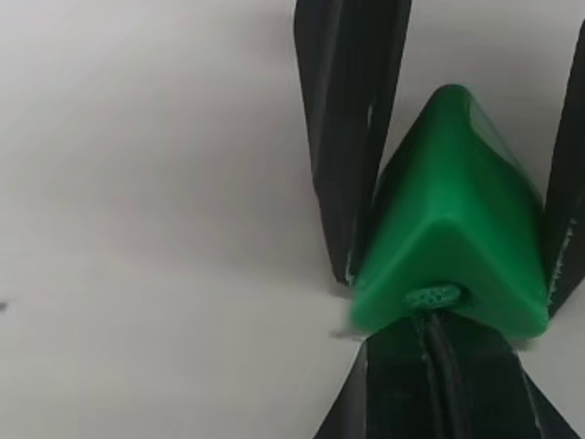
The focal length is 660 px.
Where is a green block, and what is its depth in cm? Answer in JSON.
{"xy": [457, 209], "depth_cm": 8.9}
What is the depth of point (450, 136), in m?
0.10
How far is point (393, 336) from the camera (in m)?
0.08
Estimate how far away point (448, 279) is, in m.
0.09
